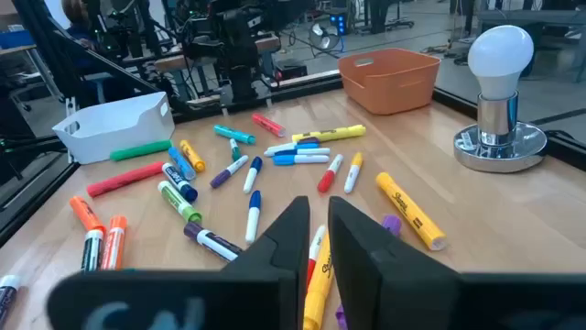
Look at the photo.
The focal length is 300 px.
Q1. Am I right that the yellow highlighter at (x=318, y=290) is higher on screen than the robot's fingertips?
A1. No.

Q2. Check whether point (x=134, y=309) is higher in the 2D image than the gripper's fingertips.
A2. No.

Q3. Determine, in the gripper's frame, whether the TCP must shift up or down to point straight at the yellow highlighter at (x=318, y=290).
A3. Down.

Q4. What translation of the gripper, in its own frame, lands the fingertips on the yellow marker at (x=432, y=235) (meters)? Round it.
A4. Right by 0.12 meters, down by 0.10 meters and forward by 0.14 meters.

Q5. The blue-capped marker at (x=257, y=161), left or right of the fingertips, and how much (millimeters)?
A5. Left by 60 millimeters.

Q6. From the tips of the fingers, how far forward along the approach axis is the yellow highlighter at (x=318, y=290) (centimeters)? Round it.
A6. Approx. 10 centimeters.

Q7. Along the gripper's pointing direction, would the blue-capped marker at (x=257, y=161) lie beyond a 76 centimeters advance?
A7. No.

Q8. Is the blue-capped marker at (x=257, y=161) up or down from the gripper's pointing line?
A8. Down.

